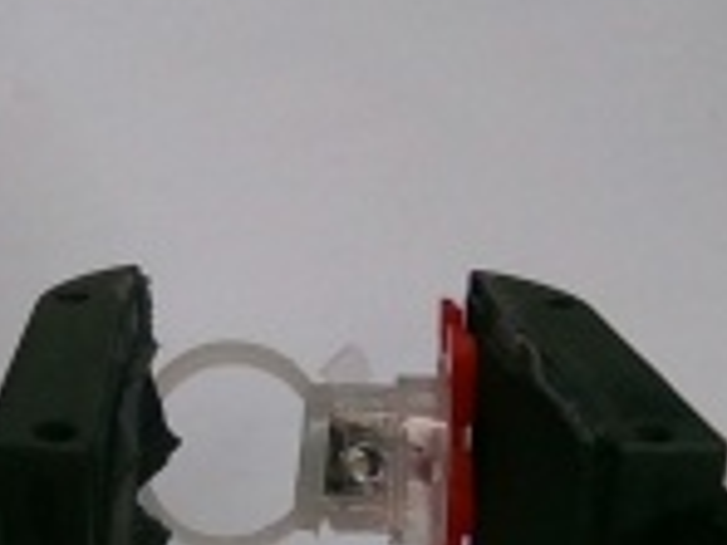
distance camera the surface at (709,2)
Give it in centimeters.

The estimated depth of the surface at (709,2) from the camera is 42.5 centimeters.

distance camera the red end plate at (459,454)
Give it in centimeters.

The estimated depth of the red end plate at (459,454) from the camera is 10.1 centimeters.

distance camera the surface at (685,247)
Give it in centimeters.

The estimated depth of the surface at (685,247) from the camera is 32.3 centimeters.

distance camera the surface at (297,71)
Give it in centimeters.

The estimated depth of the surface at (297,71) from the camera is 31.5 centimeters.

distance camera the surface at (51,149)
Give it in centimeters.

The estimated depth of the surface at (51,149) from the camera is 26.2 centimeters.

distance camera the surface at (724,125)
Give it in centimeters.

The estimated depth of the surface at (724,125) from the camera is 37.3 centimeters.

